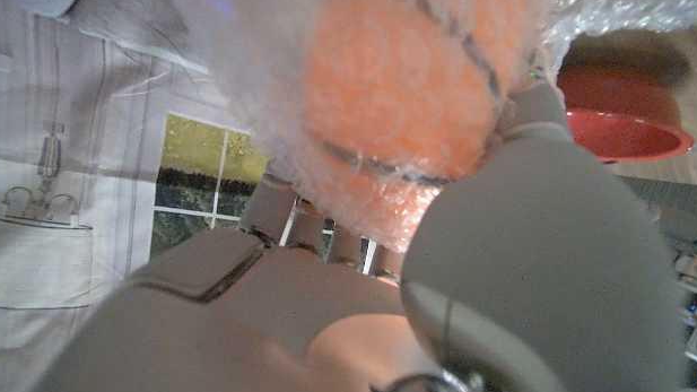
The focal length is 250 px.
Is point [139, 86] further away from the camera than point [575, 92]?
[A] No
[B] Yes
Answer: B
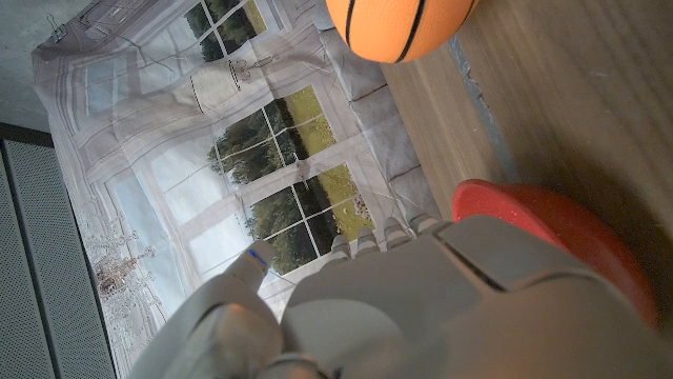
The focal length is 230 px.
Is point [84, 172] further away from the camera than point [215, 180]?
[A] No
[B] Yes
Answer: B
